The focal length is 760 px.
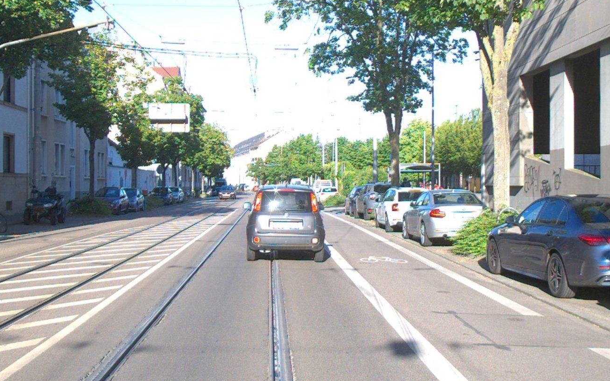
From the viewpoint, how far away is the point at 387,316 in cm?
918

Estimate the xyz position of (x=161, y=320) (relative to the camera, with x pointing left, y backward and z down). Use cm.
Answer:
(166, -872, 144)

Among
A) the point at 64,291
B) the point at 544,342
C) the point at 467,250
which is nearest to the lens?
the point at 544,342

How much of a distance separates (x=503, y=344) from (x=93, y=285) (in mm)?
6603

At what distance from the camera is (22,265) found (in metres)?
14.8

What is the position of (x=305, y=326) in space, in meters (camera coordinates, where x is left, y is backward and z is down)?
(0.00, -8.30, 1.42)

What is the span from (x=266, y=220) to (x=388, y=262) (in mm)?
2738

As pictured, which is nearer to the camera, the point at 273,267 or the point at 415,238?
the point at 273,267

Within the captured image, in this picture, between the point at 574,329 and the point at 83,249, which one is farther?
the point at 83,249

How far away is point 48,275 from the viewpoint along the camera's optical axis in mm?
12968

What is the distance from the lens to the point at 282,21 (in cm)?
2809

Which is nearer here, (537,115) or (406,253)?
(406,253)

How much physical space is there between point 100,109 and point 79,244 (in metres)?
19.1

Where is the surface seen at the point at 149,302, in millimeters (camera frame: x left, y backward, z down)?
(2047, -9950, 1405)

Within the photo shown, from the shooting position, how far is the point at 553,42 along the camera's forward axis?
25181mm

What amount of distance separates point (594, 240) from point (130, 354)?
6.65 meters

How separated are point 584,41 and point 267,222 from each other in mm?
12992

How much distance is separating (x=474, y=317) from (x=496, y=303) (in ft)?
4.61

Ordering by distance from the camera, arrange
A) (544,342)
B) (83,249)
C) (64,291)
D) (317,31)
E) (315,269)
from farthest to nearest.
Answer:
(317,31), (83,249), (315,269), (64,291), (544,342)

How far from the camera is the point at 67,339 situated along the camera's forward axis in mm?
7489

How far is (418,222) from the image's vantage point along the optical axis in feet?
68.6

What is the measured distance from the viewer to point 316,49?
28.5 m

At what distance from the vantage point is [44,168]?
4015cm
